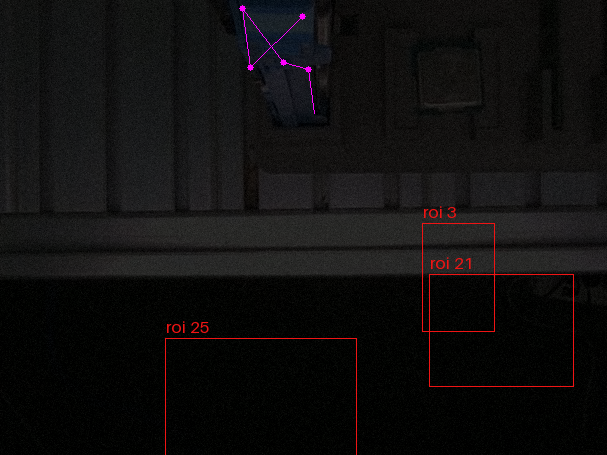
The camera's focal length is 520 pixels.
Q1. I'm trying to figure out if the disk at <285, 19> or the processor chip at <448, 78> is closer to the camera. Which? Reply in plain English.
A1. The disk is closest.

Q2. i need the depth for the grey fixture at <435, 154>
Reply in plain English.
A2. 28.2 cm or so.

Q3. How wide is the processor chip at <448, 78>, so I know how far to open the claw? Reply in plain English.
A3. Approximately 3.6 cm.

